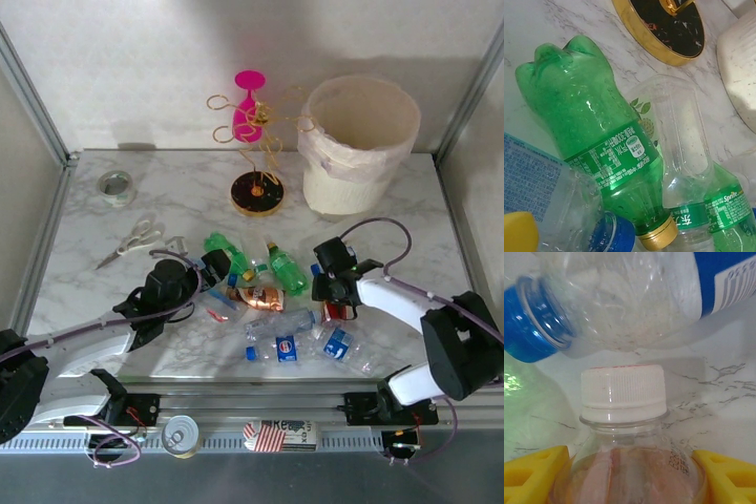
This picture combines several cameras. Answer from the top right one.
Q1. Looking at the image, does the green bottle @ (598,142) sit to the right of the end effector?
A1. no

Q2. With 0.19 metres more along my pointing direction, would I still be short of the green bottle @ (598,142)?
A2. no

